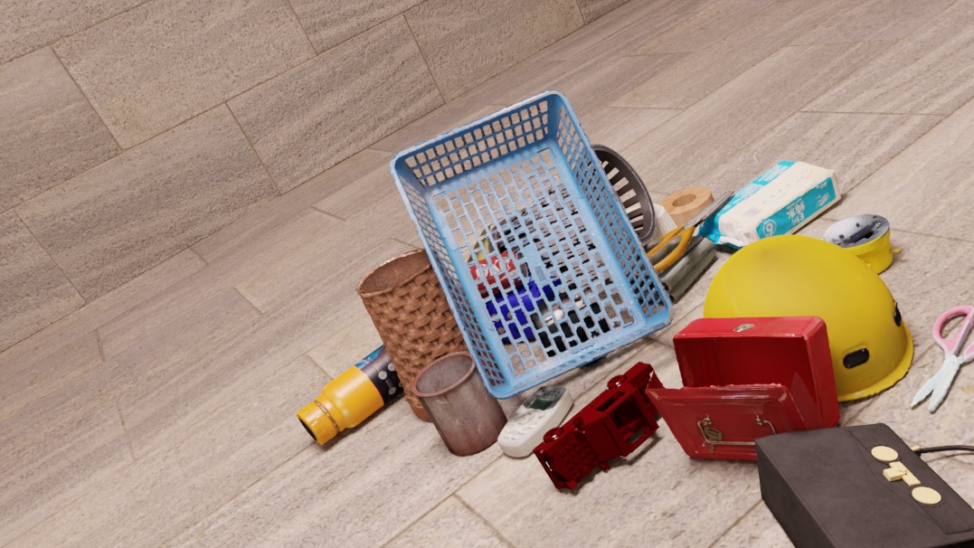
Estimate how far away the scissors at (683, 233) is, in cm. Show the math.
Opposite edges: (645, 248), (732, 193)
Physical size across the line of sight ≈ 15.0 cm
Size in the image = √((732 - 645)² + (248 - 193)²) = 103 px
Focal length ≈ 830 px
Depth = focal length × physical size / size in the image = 830 × 15.0 / 103 = 120.9 cm
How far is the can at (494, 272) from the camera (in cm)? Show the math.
Opposite edges: (473, 281), (524, 265)
Physical size across the line of sight ≈ 7.9 cm
Size in the image = √((524 - 473)² + (281 - 265)²) = 53 px
Depth = focal length × physical size / size in the image = 830 × 7.9 / 53 = 123.7 cm
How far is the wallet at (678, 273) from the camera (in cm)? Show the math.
Opposite edges: (660, 280), (711, 241)
Physical size across the line of sight ≈ 9.5 cm
Size in the image = √((711 - 660)² + (280 - 241)²) = 64 px
Depth = focal length × physical size / size in the image = 830 × 9.5 / 64 = 123.2 cm
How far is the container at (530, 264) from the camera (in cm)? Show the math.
Opposite edges: (480, 118), (589, 362)
Physical size across the line of sight ≈ 35.5 cm
Size in the image = √((589 - 480)² + (362 - 118)²) = 267 px
Depth = focal length × physical size / size in the image = 830 × 35.5 / 267 = 110.4 cm
